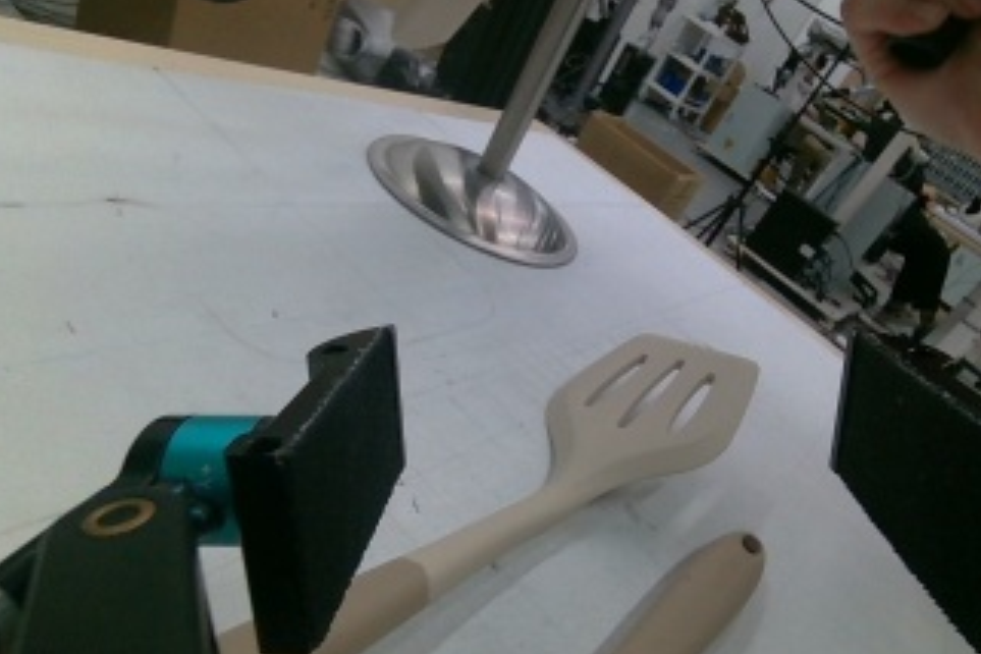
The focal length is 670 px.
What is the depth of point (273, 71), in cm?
43.6
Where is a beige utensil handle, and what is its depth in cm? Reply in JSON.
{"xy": [710, 582], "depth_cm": 22.7}
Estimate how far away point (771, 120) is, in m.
4.561
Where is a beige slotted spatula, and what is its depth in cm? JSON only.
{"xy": [649, 411], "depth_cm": 27.7}
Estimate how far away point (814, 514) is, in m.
0.336
